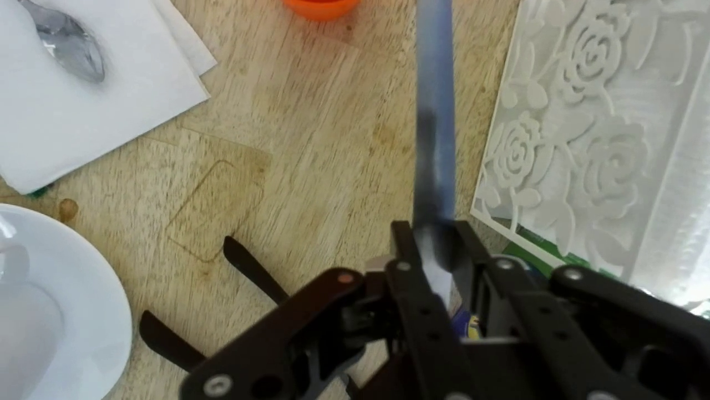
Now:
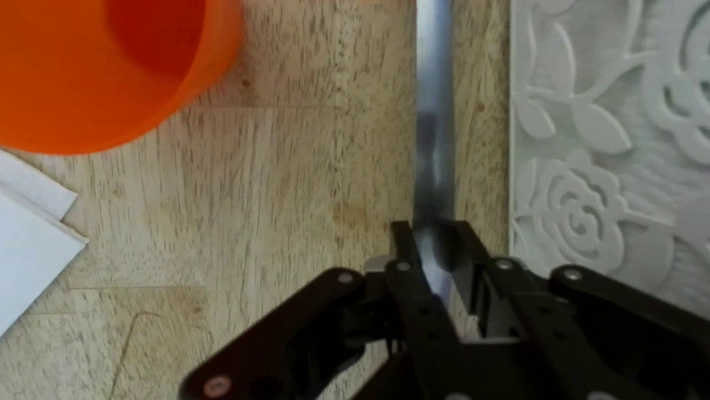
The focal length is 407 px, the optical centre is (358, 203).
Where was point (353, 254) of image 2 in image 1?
[377, 163]
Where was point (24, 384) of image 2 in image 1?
[116, 189]
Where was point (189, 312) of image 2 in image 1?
[255, 170]
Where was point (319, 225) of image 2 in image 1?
[362, 135]
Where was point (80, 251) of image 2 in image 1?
[201, 102]
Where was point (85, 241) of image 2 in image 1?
[208, 96]
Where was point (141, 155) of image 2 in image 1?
[268, 51]
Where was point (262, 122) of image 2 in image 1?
[349, 55]
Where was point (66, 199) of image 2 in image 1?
[209, 64]
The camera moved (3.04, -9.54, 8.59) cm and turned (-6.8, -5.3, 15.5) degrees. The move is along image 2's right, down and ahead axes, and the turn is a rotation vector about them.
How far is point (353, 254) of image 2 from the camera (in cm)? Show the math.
Match in image 1: (377, 163)
Lens distortion: small
Corrected for the turn = (377, 163) rotated by (6.8, 5.3, -15.5) degrees = (397, 105)
Parallax in y = 105 - 254 = -149 px
Pixels from centre = 105 - 203 = -98 px
Depth = (focal length * move down - pixels from centre * move ahead) / parallax = (407 * (-9.54) - (-98) * 8.59) / (-149) = (-3882.78 - (-841.82)) / (-149) = -3040.96 / (-149) = 20.4 cm
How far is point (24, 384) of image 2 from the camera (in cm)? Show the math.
Match in image 1: (116, 189)
Lens distortion: small
Corrected for the turn = (116, 189) rotated by (6.8, 5.3, -15.5) degrees = (162, 200)
Parallax in y = 200 - 384 = -184 px
Pixels from centre = 200 - 203 = -3 px
Depth = (focal length * move down - pixels from centre * move ahead) / parallax = (407 * (-9.54) - (-3) * 8.59) / (-184) = (-3882.78 - (-25.77)) / (-184) = -3857.01 / (-184) = 21.0 cm
